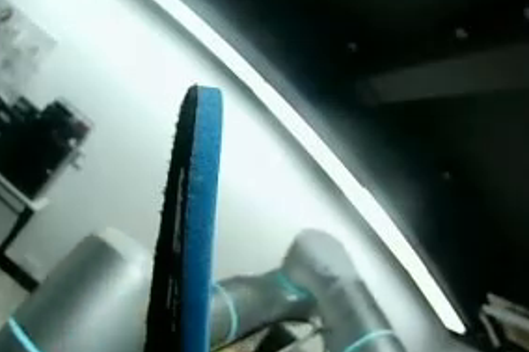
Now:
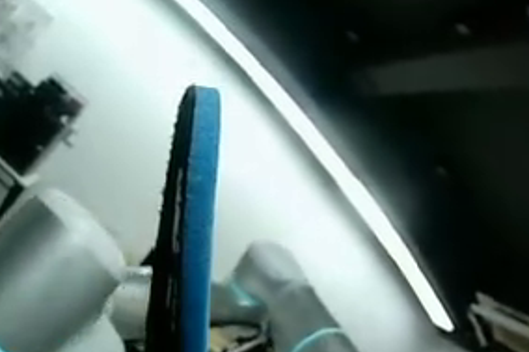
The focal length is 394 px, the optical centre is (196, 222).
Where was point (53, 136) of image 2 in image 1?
[61, 160]
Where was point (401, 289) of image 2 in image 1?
[411, 293]
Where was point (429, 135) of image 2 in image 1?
[432, 139]
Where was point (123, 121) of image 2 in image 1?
[130, 142]
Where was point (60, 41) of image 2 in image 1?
[64, 65]
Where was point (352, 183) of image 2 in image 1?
[357, 190]
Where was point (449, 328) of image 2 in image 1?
[461, 330]
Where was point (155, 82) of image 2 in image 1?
[159, 102]
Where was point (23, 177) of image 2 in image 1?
[33, 202]
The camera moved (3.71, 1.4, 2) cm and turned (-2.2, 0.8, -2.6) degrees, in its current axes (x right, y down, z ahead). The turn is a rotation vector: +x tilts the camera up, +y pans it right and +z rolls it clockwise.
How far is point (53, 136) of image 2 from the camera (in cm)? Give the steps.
Match in image 1: (61, 160)
Lens distortion: too large to triangulate
Depth ≈ 251.7 cm
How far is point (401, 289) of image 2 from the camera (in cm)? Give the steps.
Match in image 1: (411, 293)
Lens distortion: too large to triangulate
Depth ≈ 397.4 cm
